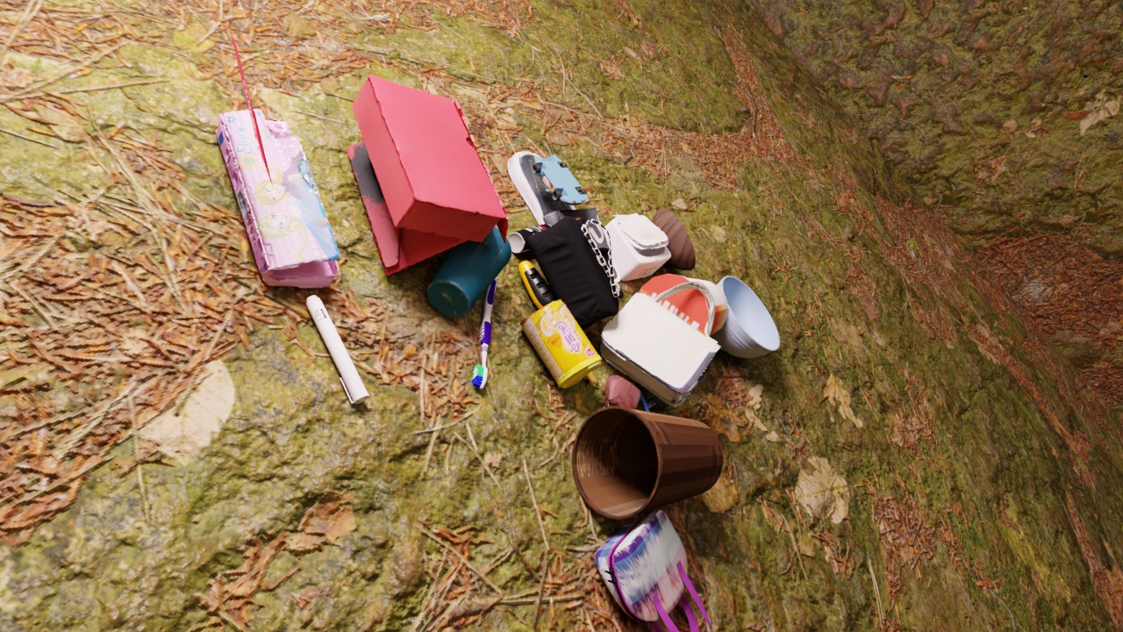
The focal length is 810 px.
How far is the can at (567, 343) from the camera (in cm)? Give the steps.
Edge pixels: (536, 310), (582, 378)
Physical size across the line of sight: about 10.9 cm
Size in pixels = sqrt((582 - 536)^2 + (378 - 310)^2) = 82 px
Distance = focal length * physical size / size in pixels = 810 * 10.9 / 82 = 107.7 cm
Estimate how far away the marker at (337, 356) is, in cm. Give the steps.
Edge pixels: (309, 296), (361, 402)
Physical size across the line of sight: about 12.8 cm
Size in pixels = sqrt((361 - 309)^2 + (402 - 296)^2) = 118 px
Distance = focal length * physical size / size in pixels = 810 * 12.8 / 118 = 87.9 cm
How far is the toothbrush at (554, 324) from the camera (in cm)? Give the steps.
Edge pixels: (519, 262), (595, 382)
Physical size across the line of sight: about 19.8 cm
Size in pixels = sqrt((595 - 519)^2 + (382 - 262)^2) = 142 px
Distance = focal length * physical size / size in pixels = 810 * 19.8 / 142 = 112.9 cm
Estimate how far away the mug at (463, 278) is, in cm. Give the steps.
Edge pixels: (498, 228), (435, 310)
Physical size across the line of sight: about 13.2 cm
Size in pixels = sqrt((498 - 435)^2 + (310 - 228)^2) = 103 px
Distance = focal length * physical size / size in pixels = 810 * 13.2 / 103 = 103.8 cm
